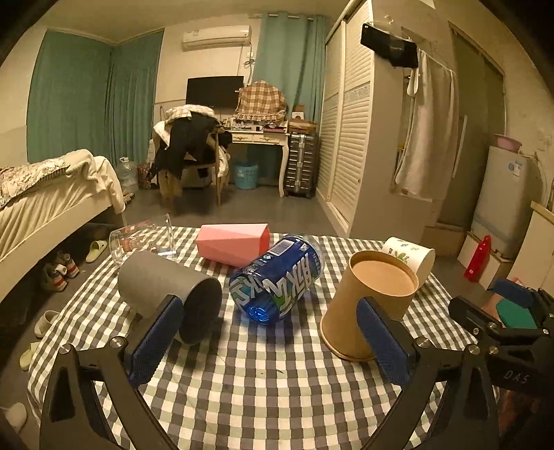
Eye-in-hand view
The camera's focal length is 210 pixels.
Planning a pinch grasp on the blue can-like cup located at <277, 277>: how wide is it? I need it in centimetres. I'd say 6.1 cm.
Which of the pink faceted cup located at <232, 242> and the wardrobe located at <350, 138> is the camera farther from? The wardrobe is farther.
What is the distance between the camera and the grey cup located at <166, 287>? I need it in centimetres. About 16.6 cm.
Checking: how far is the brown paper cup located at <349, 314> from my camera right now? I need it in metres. 0.175 m, roughly.
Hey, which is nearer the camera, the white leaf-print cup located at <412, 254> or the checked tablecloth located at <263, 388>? Closer: the checked tablecloth
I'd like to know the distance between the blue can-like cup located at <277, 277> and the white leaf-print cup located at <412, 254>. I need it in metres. It comes to 0.222 m.
